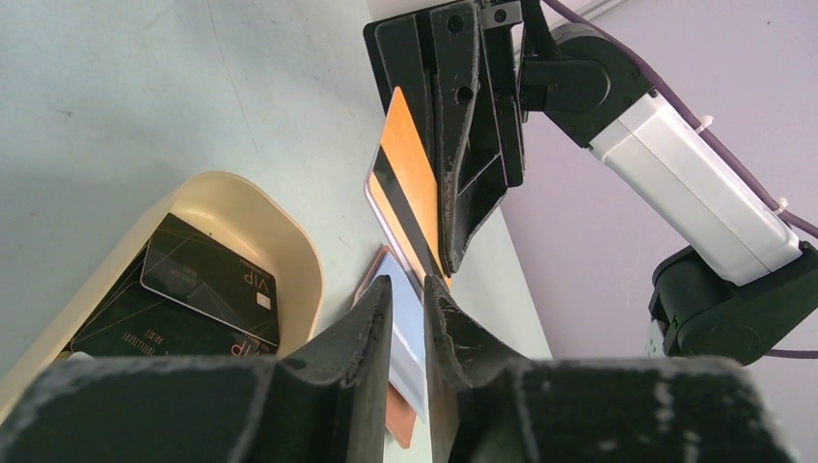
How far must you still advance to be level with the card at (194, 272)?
I'd say 3.8 cm.
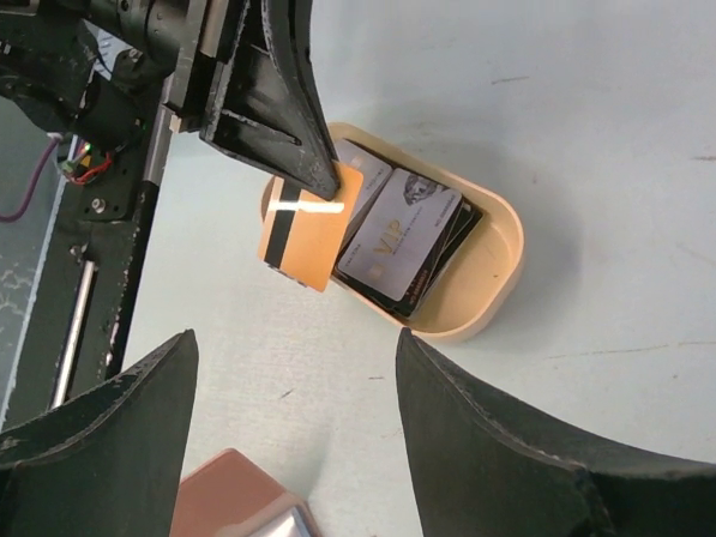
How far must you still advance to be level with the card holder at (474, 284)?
I'd say 14.0 cm.
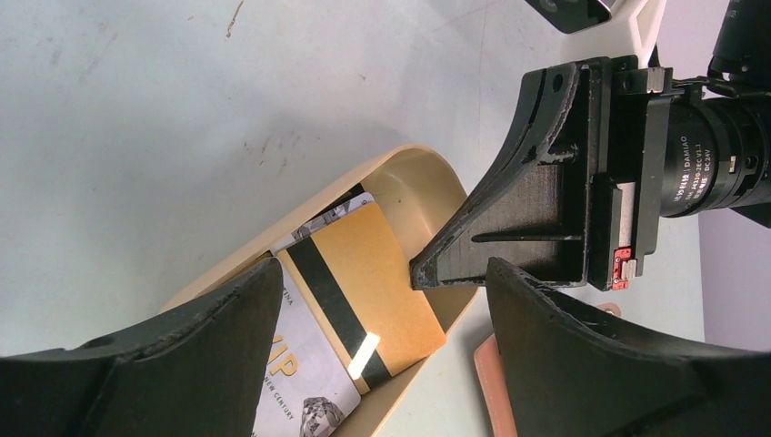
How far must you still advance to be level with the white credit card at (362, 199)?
I'd say 5.0 cm.
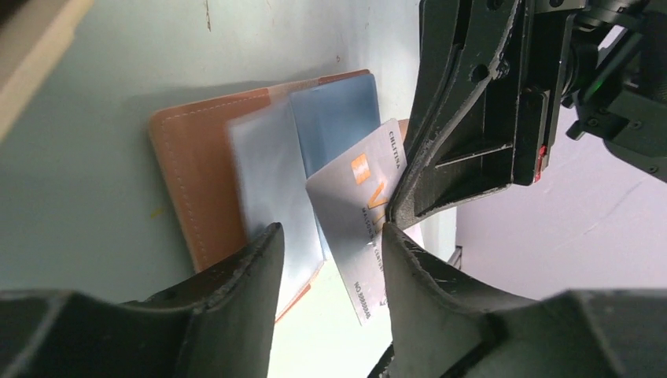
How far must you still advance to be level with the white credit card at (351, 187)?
I'd say 0.5 cm.
